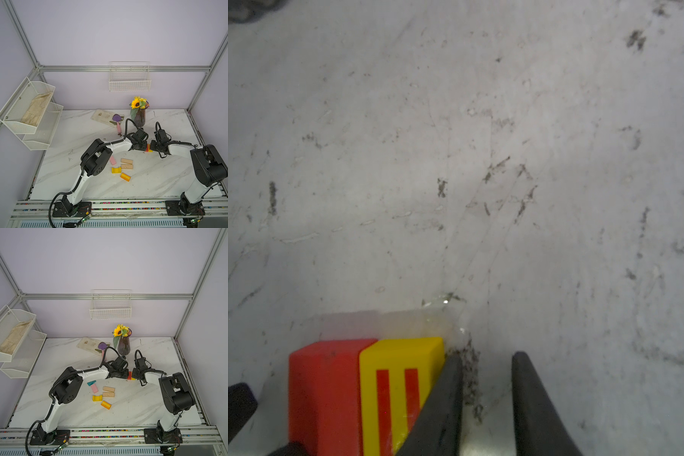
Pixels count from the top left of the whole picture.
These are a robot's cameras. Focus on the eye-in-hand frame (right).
Q: how far away is the yellow block at (399, 375) from the camera in this shot
[cm]
A: 9.5 centimeters.
Q: What's the camera depth reading for point (582, 108)? [cm]
A: 9.7 centimeters.
Q: Taking depth into account, what's the distance between point (463, 22) and point (361, 188)? [cm]
A: 8.4 centimeters.
Q: is point (355, 249) closer than 30 centimeters to the camera
Yes or no?
A: Yes.
Q: Is it more than 20 centimeters from the camera to point (357, 215)? Yes or no?
A: No.
Q: point (259, 171) further than 30 centimeters from cam
Yes or no?
A: No.
